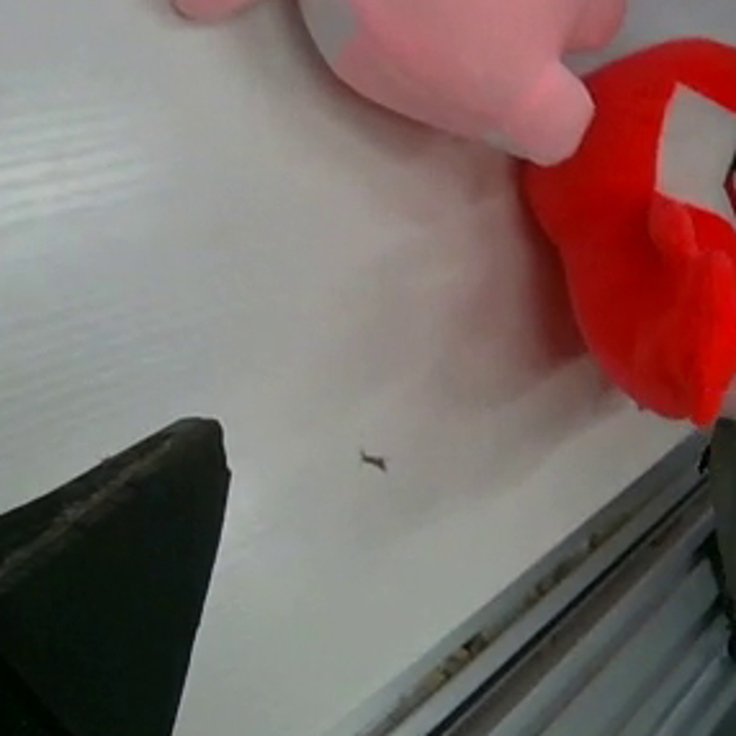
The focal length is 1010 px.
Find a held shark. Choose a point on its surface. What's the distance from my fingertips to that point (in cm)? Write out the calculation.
Where the fingertips would meet: pixel (466, 435), depth ≈ 14.9 cm
Held shark: pixel (667, 245), depth ≈ 35.6 cm
Forward = object depth - fingertip depth = 35.6 - 14.9 = 20.7 cm
Right of the fingertips ≈ 6.3 cm
Down from the fingertips ≈ -4.4 cm
Distance = √(forward² + right² + down²) = √(20.7² + 6.3² + (-4.4)²) = 22.1 cm
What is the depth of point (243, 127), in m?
0.33
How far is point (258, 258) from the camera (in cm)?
32.3
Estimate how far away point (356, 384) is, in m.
0.35
